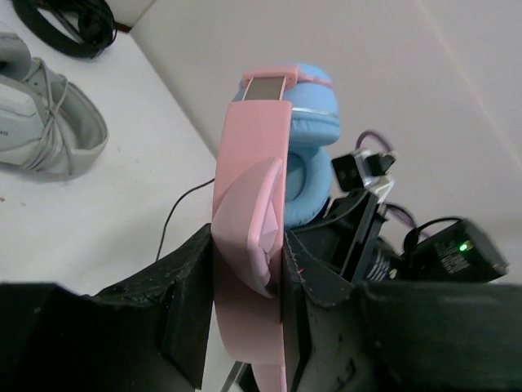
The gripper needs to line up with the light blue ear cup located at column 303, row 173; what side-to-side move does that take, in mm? Roughly 39 mm right for the light blue ear cup located at column 303, row 173.
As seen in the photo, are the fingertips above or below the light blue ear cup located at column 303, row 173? The fingertips appear below the light blue ear cup located at column 303, row 173 in the photo.
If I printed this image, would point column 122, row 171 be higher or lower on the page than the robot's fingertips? In the image, point column 122, row 171 appears higher than the robot's fingertips.
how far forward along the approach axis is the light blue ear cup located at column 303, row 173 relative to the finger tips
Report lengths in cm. Still 9.5 cm.
